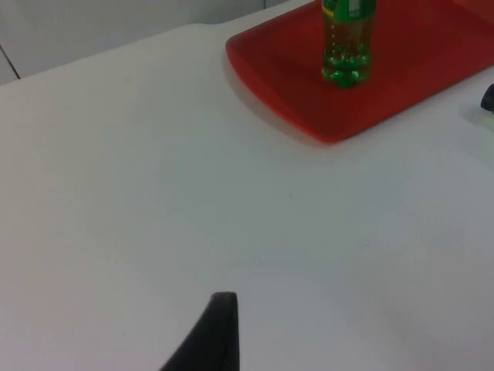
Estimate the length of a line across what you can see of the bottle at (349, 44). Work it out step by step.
True size ~ 5.3 cm
Edge pixels: (325, 44), (370, 44)
Size in the image = 370 - 325 = 45 px
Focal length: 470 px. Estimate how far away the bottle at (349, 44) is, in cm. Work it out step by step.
Depth = focal length * true size / size in the image = 470 * 5.3 / 45 = 55.4 cm
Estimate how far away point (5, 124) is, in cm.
63.6
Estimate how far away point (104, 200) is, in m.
0.531
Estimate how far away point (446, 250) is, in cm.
44.6
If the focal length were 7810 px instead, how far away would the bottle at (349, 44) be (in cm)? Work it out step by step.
Depth = focal length * true size / size in the image = 7810 * 5.3 / 45 = 919.8 cm
